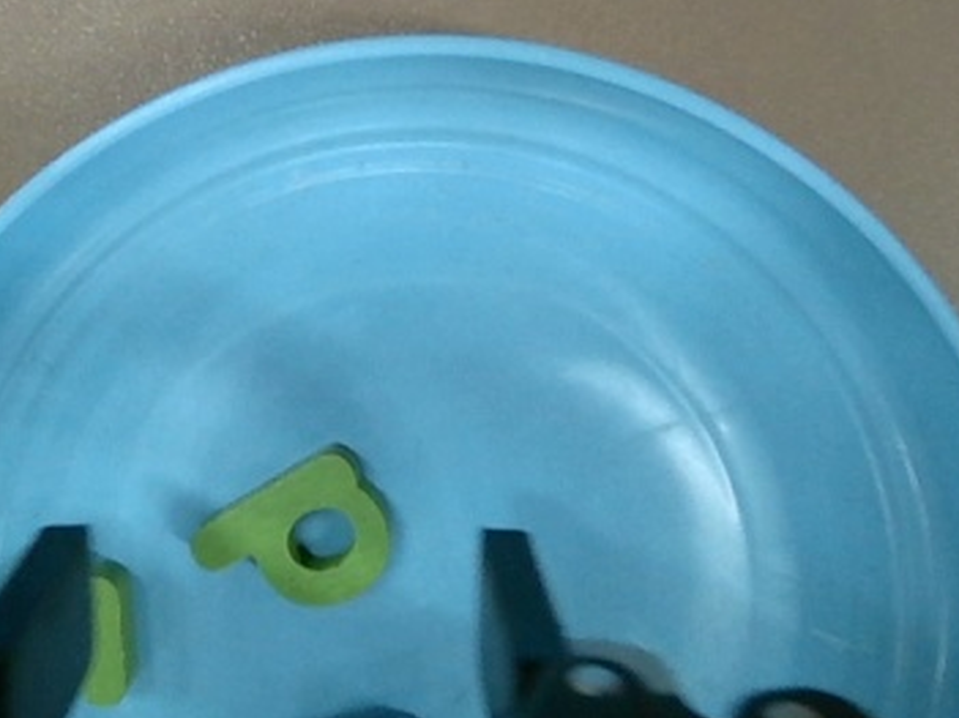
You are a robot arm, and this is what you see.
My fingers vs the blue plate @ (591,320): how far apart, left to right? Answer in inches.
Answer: Looks like 2.1 in right.
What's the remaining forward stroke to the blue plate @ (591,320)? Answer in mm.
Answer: About 29 mm.
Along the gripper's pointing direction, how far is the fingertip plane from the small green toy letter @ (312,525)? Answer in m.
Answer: Still 0.028 m.
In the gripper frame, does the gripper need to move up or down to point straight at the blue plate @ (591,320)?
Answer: It's up in the gripper's frame.
